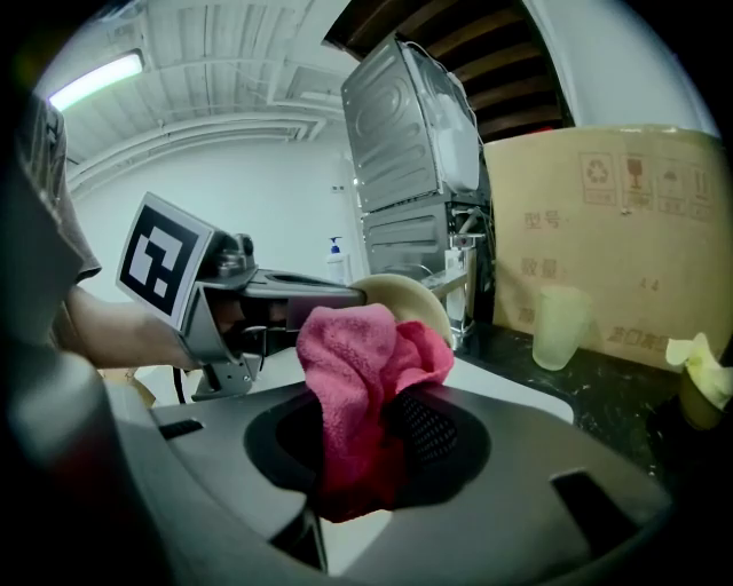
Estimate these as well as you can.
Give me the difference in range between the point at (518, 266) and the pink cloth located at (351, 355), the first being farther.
Around 0.151 metres deeper.
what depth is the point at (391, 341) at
Its depth is about 0.093 metres.
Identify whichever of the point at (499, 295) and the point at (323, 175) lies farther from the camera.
The point at (323, 175) is deeper.
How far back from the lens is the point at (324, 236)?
Maybe 2.214 metres.
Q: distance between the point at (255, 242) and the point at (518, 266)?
approx 2.255 metres
